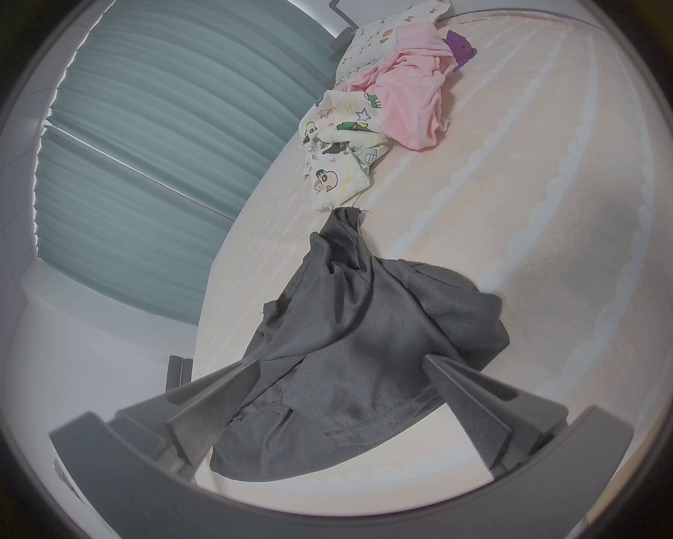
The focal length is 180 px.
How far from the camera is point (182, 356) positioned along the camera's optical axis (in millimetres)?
1600

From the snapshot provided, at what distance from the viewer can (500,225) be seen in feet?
0.33

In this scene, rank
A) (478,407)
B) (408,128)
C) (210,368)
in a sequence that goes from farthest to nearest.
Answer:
(210,368) > (408,128) > (478,407)

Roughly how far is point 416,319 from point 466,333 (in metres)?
0.03

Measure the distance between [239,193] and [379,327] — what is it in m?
1.63

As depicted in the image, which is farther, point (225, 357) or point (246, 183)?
point (246, 183)

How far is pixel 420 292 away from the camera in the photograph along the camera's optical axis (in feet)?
0.38

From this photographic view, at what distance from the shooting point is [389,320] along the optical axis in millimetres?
124

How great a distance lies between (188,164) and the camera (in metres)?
1.03

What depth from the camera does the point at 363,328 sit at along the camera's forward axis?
0.444 ft

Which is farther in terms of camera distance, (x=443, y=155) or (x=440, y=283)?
(x=443, y=155)

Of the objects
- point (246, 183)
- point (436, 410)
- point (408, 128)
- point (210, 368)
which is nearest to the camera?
point (436, 410)

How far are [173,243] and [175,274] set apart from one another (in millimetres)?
384

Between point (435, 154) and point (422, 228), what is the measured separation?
0.311 ft

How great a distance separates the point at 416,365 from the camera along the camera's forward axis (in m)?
0.10

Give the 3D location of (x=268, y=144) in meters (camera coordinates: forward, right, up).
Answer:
(1.193, -0.522, 0.977)

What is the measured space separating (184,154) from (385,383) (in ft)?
5.71

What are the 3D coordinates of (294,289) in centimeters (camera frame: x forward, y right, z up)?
(23.2, -5.3, -2.5)

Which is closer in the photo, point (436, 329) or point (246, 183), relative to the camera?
point (436, 329)

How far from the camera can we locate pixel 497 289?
3.61 inches

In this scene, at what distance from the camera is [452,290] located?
0.324 feet

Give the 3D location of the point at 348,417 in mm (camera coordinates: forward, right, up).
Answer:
(109, 9, -105)

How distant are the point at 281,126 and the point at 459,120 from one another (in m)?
1.47
